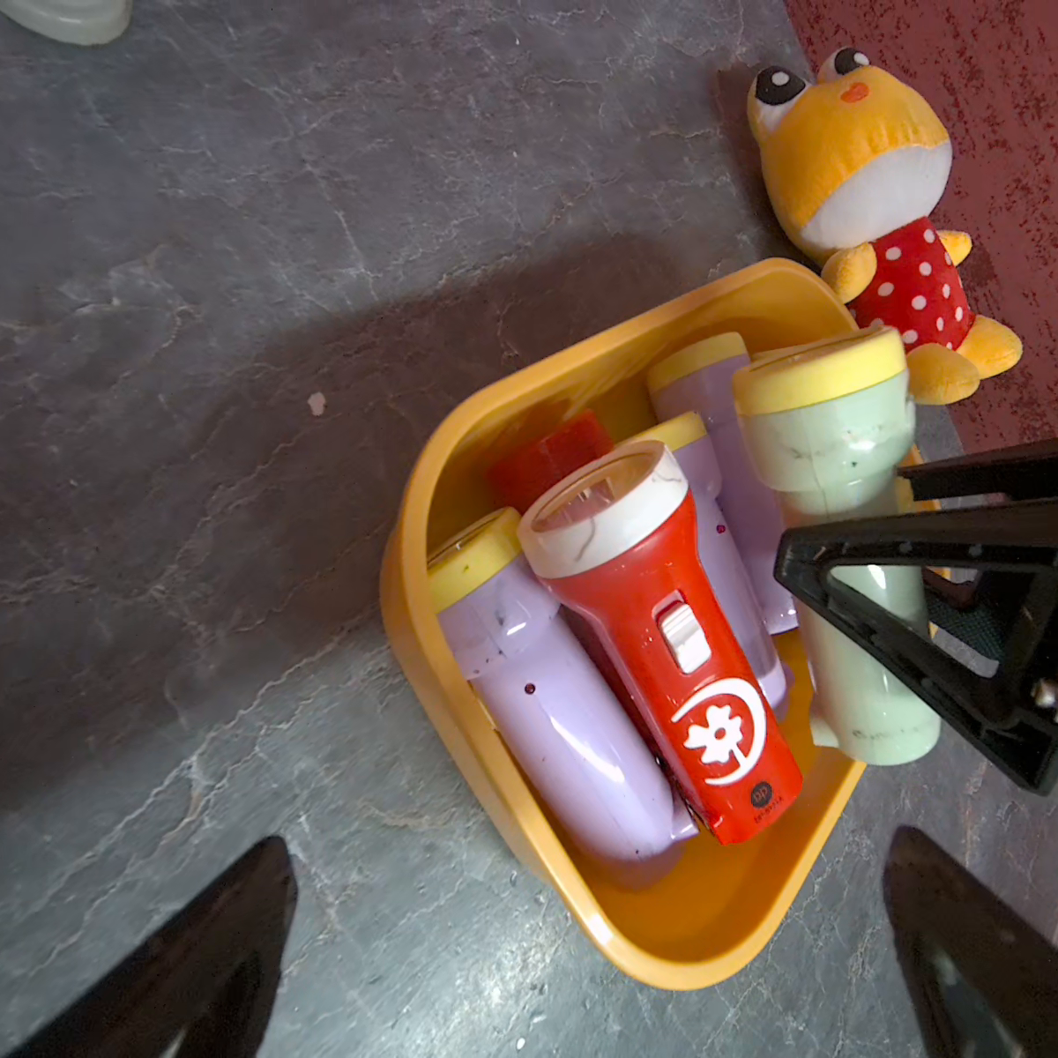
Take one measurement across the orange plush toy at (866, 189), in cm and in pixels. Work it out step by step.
Actual span: about 21.0 cm
Edges: (822, 63), (942, 403)
Apparent span = sqrt((942 - 822)^2 + (403 - 63)^2) = 361 px
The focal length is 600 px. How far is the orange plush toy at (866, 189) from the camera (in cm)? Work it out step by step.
Distance from the camera = focal length * actual span / apparent span = 600 * 21.0 / 361 = 34.9 cm
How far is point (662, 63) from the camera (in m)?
0.349
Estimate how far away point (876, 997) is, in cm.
28.0
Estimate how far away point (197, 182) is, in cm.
18.8
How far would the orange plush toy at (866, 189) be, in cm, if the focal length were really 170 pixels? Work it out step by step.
Distance from the camera = focal length * actual span / apparent span = 170 * 21.0 / 361 = 9.9 cm
